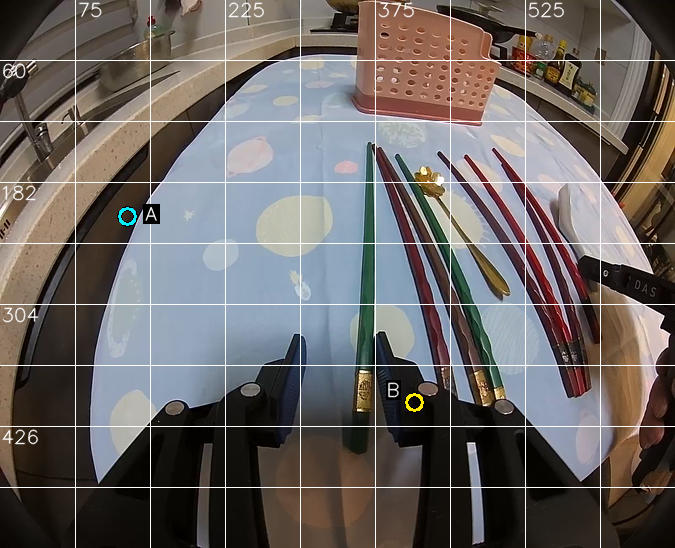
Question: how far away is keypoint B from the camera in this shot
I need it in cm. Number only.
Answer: 6.9

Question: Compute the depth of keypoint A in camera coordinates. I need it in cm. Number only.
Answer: 21.5

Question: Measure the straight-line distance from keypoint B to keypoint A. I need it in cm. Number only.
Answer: 31.5

